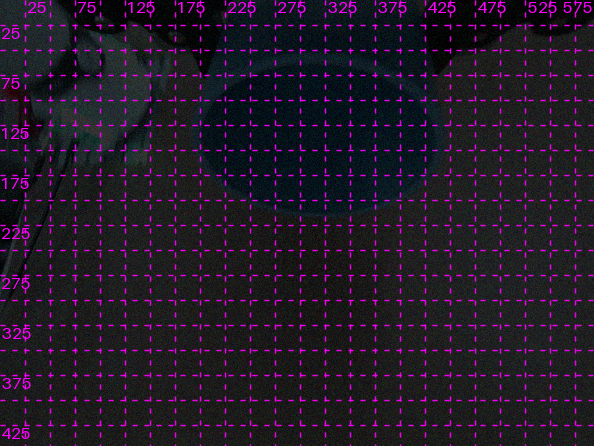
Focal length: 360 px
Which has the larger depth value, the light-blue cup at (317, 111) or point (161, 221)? point (161, 221)
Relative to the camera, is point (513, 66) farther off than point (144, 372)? nope
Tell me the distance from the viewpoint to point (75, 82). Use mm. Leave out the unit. 500
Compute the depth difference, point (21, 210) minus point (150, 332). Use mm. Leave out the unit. 131
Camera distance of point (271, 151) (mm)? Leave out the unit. 199
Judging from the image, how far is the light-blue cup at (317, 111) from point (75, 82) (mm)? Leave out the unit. 447
